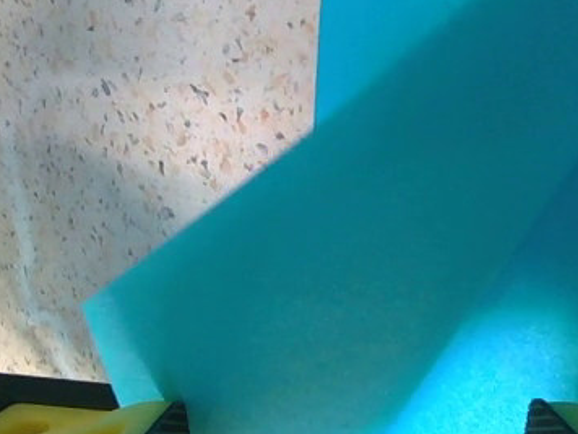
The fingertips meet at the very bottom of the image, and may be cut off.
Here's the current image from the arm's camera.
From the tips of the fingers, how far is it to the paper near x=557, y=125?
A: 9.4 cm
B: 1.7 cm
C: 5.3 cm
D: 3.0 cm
C: 5.3 cm
